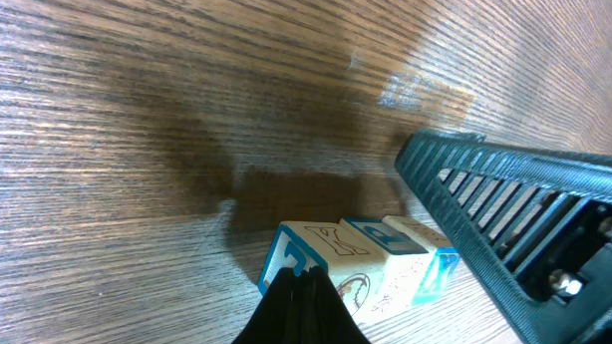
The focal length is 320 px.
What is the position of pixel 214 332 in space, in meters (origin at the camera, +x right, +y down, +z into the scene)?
(-0.035, 0.061, 0.123)

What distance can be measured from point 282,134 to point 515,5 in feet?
0.47

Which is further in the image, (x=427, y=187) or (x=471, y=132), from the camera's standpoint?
(x=471, y=132)

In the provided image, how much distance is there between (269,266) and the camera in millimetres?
121

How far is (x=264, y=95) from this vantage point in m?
0.10

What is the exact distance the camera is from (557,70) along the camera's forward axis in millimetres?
218

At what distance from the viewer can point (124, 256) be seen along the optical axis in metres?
0.09

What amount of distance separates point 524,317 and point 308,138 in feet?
0.30

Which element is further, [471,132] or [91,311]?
[471,132]

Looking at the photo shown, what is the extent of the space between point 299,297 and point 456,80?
0.420ft

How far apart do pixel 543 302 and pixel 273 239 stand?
0.09m

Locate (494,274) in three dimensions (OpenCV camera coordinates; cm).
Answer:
(6.3, 3.4, 10.8)

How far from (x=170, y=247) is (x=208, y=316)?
0.04 meters

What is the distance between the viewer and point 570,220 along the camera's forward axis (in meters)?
0.10

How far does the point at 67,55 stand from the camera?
6.8 cm

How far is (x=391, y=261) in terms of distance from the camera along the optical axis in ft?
0.39

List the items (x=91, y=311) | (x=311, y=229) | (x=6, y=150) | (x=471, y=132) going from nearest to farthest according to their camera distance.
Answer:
1. (x=6, y=150)
2. (x=91, y=311)
3. (x=311, y=229)
4. (x=471, y=132)

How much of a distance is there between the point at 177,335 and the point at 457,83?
160 mm

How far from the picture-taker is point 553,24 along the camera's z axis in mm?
190

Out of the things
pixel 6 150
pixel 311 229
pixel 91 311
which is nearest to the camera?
pixel 6 150

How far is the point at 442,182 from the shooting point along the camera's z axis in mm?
118

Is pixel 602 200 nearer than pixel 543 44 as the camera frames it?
Yes

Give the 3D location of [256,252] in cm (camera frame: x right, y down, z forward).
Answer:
(-1.8, 3.0, 12.0)
